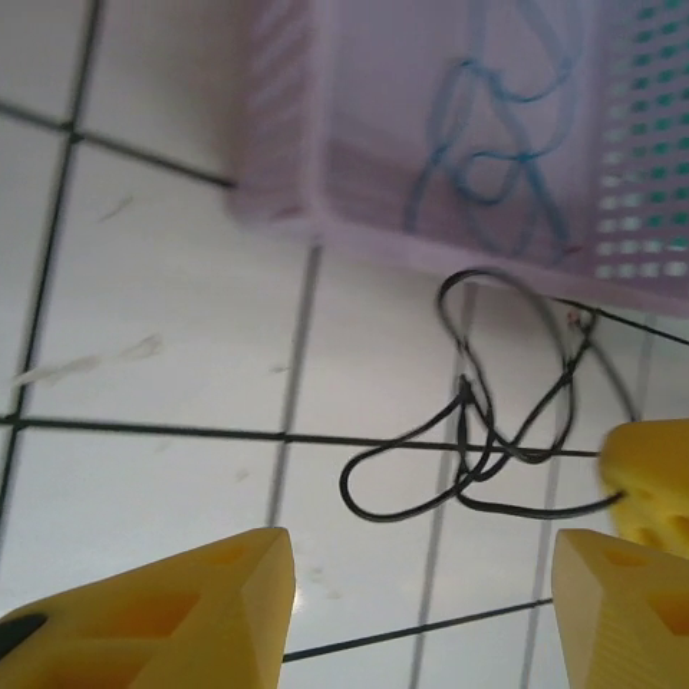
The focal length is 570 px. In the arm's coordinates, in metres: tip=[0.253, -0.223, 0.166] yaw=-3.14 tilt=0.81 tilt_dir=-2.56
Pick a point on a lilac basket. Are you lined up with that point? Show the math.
Lilac basket: pixel (349, 75)
Going straight down, the gripper lands at: (143, 421)
Error right in the image ≈ 0.089 m
Error up in the image ≈ 0.150 m
Image right, in the arm's axes = (cos(yaw), sin(yaw)) = (cos(-3.14), sin(-3.14)) = (-1.000, -0.002)
Image up, in the arm's axes = (-sin(yaw), cos(yaw)) = (0.002, -1.000)
Move = error right * image right + error up * image up = 0.089 * (-1.000, -0.002) + 0.150 * (0.002, -1.000) = (-0.089, -0.150) m
Goal = tip + move = (0.253, -0.223) + (-0.089, -0.150) = (0.164, -0.373) m
Length of the move = sqrt((-0.089)^2 + (-0.150)^2) = 0.174 m
Lined up (within 0.02 m)? 0.174 >= 0.02, so no
